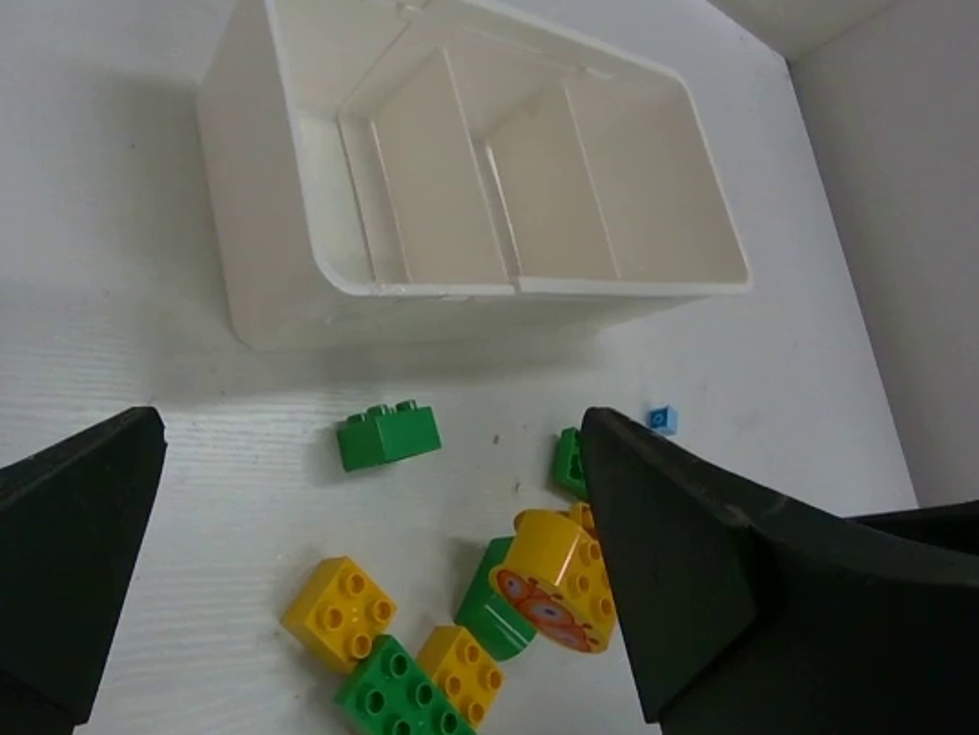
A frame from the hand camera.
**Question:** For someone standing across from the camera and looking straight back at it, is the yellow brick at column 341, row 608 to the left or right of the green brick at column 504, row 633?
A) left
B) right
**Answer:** B) right

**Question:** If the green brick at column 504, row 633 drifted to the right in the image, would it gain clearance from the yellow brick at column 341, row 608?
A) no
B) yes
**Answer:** B) yes

